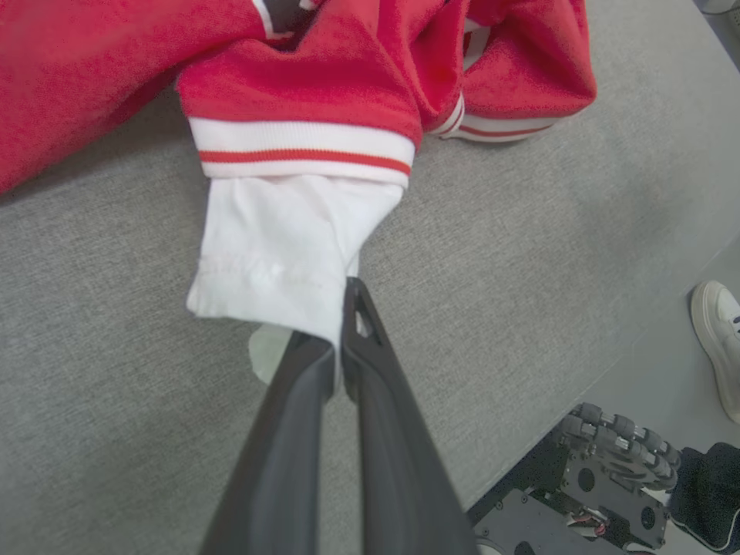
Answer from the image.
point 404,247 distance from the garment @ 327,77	3.3 in
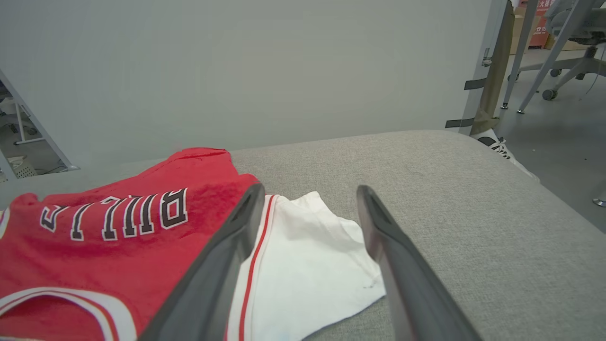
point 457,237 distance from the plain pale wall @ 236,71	20.3 in
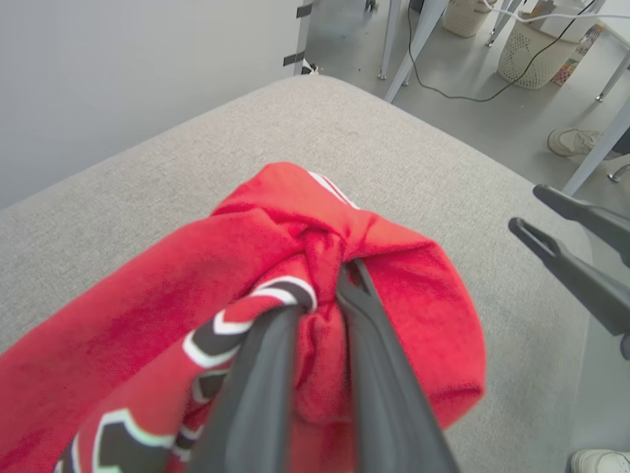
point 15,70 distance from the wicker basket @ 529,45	76.5 in
